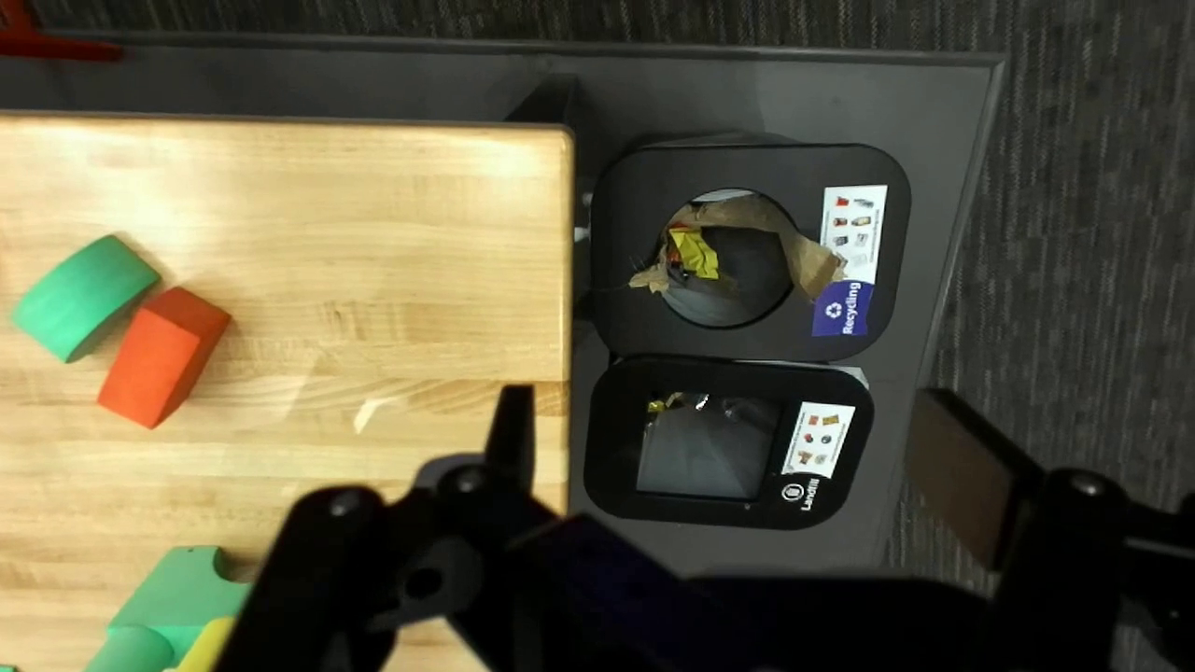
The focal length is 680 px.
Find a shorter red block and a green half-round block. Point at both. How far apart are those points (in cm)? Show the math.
Shorter red block: at (163, 355), depth ~ 39.1 cm
Green half-round block: at (87, 298), depth ~ 38.2 cm
Offset across the image ~ 4.9 cm
Depth offset = 39.1 - 38.2 = 0.9 cm
Straight-line distance = sqrt(offset across the image**2 + depth offset**2) = sqrt(4.9**2 + 0.9**2) = 5.0 cm
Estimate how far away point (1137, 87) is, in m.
1.325
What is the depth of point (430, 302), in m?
0.419
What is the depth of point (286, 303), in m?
0.419
